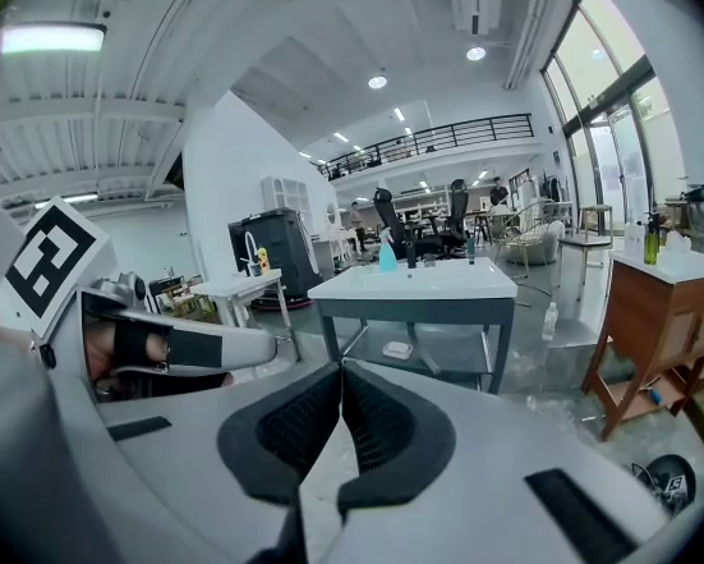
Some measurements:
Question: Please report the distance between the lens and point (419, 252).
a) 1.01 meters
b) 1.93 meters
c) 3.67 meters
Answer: b)

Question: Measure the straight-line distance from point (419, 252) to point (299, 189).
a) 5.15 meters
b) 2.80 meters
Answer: b)

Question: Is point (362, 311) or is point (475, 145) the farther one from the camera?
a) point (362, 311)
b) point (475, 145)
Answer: b)

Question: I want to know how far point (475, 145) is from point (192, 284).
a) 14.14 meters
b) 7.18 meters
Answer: b)

